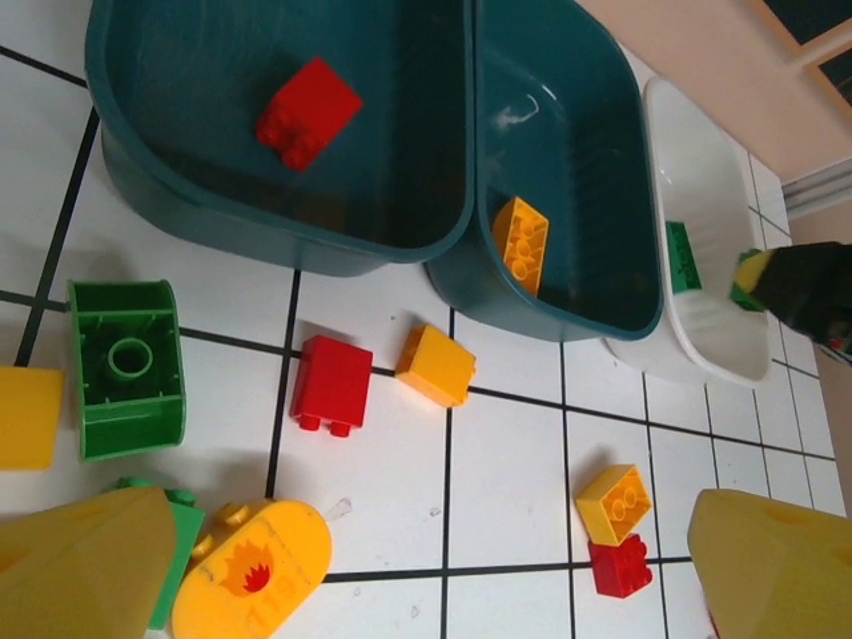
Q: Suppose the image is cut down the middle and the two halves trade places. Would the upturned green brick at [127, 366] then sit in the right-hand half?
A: Yes.
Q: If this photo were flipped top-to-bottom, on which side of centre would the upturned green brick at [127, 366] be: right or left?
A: Left.
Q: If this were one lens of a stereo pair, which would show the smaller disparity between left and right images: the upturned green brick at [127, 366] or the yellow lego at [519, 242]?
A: The yellow lego.
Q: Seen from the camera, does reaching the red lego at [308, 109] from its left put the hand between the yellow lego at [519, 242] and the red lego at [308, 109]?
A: No.
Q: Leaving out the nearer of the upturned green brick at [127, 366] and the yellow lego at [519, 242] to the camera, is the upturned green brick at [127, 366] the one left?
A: No.
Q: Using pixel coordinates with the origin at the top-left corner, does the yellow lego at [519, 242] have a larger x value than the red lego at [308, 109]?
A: Yes.
